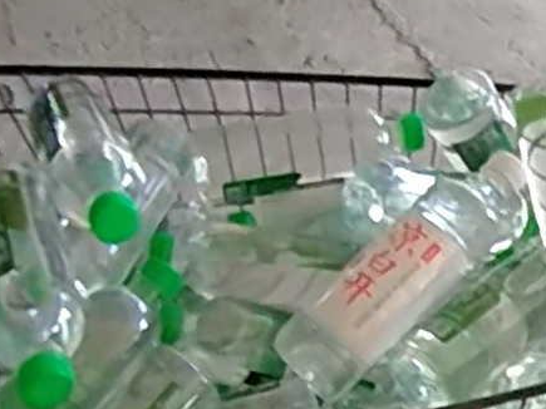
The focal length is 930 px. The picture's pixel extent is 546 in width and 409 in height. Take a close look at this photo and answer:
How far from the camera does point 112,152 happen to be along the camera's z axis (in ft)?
2.236

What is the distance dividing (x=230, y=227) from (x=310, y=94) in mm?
140

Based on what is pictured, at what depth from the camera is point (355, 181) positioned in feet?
2.469

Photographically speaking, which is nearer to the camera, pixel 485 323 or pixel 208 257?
pixel 485 323

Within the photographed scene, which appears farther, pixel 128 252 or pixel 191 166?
pixel 191 166

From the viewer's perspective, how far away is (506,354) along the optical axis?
66.3 cm

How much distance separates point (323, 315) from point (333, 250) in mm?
103

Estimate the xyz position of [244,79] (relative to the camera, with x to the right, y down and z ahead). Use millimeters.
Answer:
(-24, -105, 788)

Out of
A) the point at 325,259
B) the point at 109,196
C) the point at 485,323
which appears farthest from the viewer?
the point at 325,259

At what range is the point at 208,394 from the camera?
60.4cm

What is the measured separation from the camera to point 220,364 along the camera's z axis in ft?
2.340

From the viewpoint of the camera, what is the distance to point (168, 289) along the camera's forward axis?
67.5cm

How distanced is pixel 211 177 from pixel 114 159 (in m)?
0.139

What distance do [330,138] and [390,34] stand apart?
1.619m

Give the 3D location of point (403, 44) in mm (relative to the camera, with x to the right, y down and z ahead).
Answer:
(330, -405, 2372)

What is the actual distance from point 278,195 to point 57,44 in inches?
68.75

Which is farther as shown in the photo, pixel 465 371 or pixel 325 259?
pixel 325 259

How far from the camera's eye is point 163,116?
783 millimetres

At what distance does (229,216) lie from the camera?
30.48 inches

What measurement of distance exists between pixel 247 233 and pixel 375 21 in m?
1.717

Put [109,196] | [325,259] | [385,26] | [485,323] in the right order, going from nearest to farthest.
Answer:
1. [109,196]
2. [485,323]
3. [325,259]
4. [385,26]

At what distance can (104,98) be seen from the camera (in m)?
0.755

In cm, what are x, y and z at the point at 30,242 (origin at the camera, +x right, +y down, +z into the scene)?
(-16.2, 2.6, 62.2)
